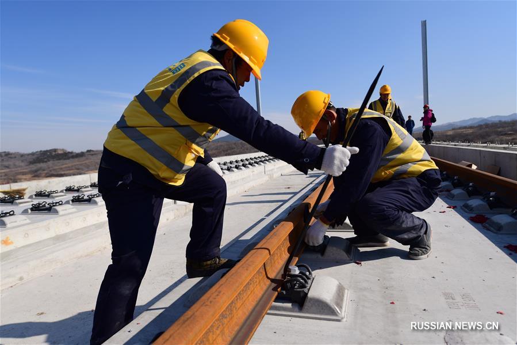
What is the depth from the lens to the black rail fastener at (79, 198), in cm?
564.1
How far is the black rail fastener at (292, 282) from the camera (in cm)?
225.0
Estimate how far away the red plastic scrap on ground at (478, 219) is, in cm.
393.0
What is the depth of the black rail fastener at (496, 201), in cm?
432.4
